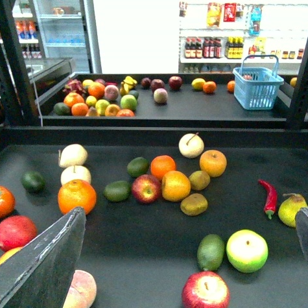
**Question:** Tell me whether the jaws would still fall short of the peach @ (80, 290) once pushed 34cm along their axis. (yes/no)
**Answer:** No

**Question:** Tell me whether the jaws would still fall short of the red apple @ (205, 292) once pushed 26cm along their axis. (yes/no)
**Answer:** No

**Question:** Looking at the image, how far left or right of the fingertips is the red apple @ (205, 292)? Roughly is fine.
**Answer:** Right 6cm

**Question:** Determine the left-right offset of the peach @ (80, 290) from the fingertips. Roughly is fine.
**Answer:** Left 16cm

